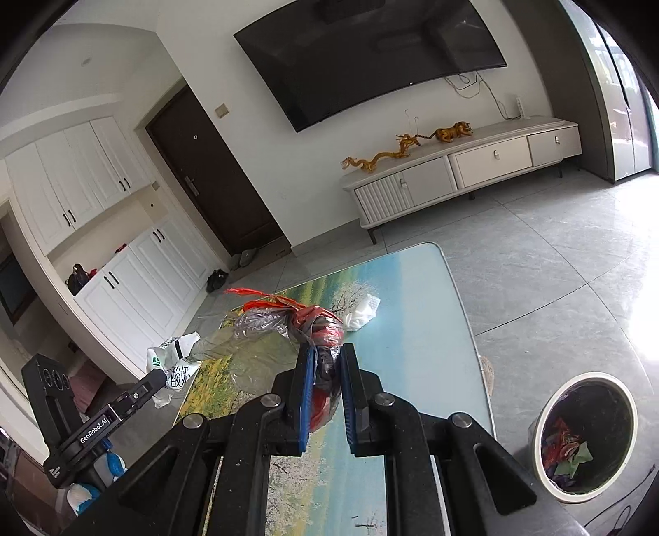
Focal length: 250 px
How far away from the viewer does the spot at pixel column 109, row 277 sit?
(A) 99 cm (B) 68 cm (C) 144 cm (D) 210 cm
C
How far back from the lens is the spot at pixel column 134, row 231?
(A) 109 cm (B) 200 cm
B
Camera distance of the spot at pixel column 167, row 165?
(A) 73 cm (B) 125 cm (C) 213 cm (D) 43 cm
C
